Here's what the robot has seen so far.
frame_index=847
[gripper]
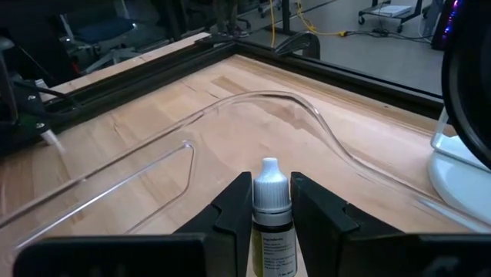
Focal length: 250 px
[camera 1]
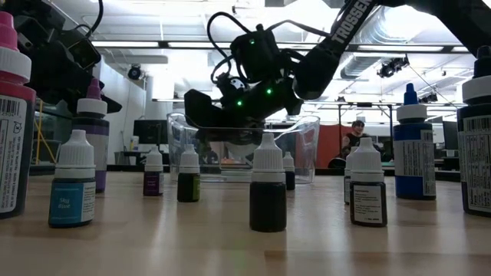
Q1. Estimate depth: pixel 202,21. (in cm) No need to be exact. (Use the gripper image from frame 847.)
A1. ~292 cm.

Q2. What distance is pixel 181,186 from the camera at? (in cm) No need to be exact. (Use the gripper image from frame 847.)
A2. ~23 cm.

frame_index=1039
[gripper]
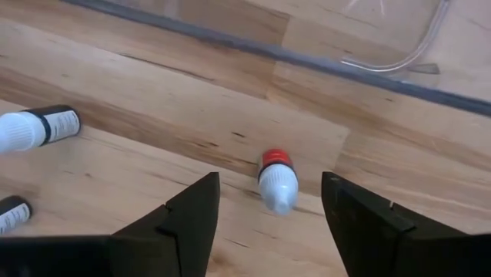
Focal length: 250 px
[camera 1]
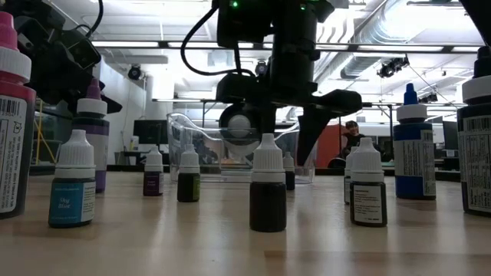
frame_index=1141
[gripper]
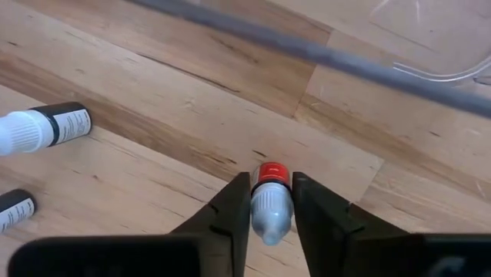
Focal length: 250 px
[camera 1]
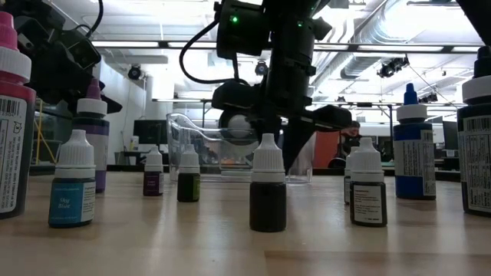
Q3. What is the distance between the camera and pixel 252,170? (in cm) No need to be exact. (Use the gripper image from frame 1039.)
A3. ~14 cm.

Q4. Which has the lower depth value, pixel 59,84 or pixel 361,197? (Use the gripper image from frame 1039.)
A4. Pixel 361,197.

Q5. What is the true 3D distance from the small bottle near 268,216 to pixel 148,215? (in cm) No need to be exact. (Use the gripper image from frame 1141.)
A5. ~9 cm.

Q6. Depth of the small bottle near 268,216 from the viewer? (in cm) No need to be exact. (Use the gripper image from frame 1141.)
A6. ~9 cm.

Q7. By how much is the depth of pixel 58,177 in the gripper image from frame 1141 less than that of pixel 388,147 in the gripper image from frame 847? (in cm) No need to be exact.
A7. 8 cm.

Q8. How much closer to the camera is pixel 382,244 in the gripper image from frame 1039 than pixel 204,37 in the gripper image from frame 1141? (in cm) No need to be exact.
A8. 5 cm.

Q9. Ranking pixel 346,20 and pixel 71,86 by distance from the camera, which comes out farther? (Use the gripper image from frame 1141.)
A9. Pixel 71,86.

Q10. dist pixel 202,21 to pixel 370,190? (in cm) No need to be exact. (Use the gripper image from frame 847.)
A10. ~312 cm.

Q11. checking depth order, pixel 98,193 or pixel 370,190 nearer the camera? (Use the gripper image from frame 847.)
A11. Pixel 370,190.

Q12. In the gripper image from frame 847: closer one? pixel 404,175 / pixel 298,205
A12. Pixel 298,205.

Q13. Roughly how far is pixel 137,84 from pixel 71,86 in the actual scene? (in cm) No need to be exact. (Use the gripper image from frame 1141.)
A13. ~4 cm.

